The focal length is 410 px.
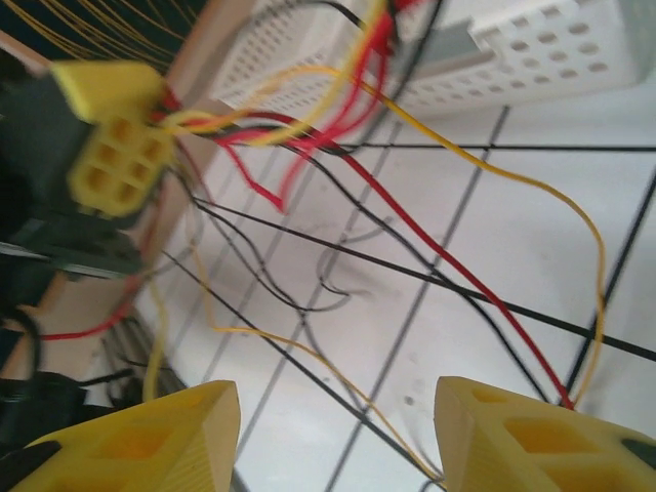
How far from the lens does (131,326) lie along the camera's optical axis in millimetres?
629

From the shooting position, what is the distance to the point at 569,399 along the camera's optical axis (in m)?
0.184

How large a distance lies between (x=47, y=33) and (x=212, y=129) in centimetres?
61.4

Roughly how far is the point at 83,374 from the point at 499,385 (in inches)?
28.32

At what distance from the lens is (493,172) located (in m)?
0.265

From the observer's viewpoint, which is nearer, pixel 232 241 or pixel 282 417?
pixel 282 417

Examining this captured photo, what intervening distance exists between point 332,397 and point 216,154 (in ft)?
1.646

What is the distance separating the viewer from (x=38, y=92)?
6.38 inches

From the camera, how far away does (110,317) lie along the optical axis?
701 millimetres

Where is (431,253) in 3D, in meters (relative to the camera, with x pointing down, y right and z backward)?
(0.002, 0.070, -0.275)

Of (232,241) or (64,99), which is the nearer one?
(64,99)

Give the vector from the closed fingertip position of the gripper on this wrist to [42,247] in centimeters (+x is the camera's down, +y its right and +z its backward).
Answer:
(-3.6, -11.9, -7.1)

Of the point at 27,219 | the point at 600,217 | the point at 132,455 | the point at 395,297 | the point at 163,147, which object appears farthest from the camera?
the point at 395,297

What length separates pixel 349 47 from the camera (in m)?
0.334

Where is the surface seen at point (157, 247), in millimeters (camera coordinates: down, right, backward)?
(-5, -295, -698)

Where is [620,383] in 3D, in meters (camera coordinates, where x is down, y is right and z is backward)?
(0.058, 0.127, -0.173)

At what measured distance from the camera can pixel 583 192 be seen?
8.59 inches

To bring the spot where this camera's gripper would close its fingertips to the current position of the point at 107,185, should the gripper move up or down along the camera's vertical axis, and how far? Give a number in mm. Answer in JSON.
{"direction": "up", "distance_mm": 62}

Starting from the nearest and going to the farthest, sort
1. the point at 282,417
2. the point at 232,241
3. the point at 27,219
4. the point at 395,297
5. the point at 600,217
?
the point at 27,219
the point at 600,217
the point at 395,297
the point at 282,417
the point at 232,241

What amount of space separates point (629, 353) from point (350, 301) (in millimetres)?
178

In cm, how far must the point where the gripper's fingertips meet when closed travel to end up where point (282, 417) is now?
24.2

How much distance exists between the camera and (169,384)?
46.0 centimetres

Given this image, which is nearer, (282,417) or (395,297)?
(395,297)

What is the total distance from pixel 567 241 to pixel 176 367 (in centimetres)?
41.9

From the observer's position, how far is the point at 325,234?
0.368m

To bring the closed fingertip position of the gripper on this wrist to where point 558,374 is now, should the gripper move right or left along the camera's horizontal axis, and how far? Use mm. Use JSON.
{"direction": "right", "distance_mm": 108}

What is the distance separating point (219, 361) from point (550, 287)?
0.313 m
